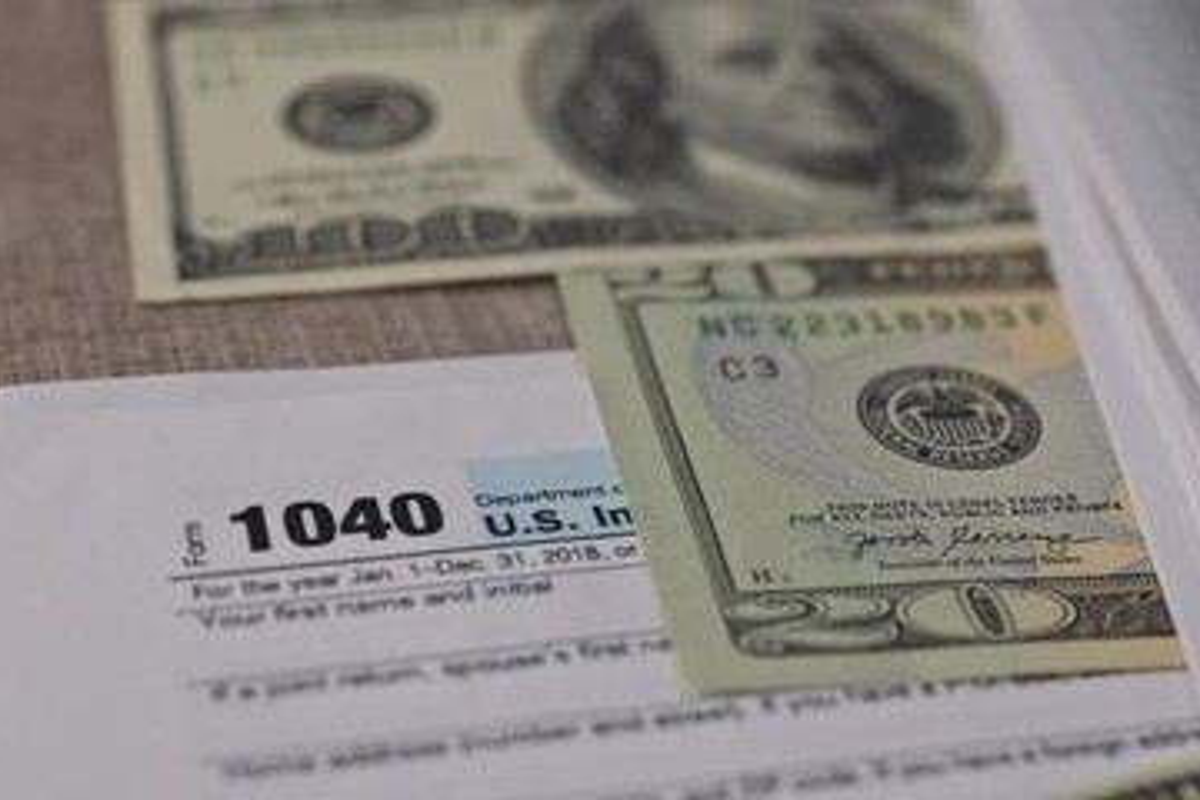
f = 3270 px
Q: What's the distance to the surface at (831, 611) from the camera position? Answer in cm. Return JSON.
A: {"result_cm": 29.2}
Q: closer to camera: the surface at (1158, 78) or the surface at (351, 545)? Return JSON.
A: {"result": "surface at (351, 545)"}
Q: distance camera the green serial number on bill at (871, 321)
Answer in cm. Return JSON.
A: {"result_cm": 32.6}
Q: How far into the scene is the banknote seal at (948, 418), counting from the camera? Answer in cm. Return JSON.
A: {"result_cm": 31.4}
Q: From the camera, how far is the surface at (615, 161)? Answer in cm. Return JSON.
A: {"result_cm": 34.6}
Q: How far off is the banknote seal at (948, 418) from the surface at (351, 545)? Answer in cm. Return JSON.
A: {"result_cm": 6.0}
